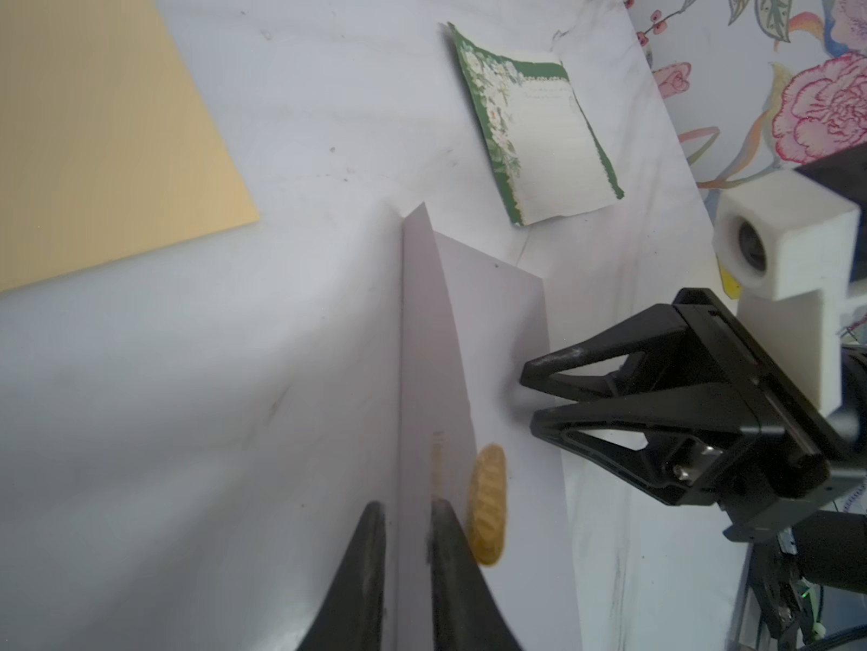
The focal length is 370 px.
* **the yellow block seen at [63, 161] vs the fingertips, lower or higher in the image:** higher
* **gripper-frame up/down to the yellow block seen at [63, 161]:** up: 7.8 centimetres
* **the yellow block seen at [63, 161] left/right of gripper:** left
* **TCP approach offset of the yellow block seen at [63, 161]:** 4.9 centimetres
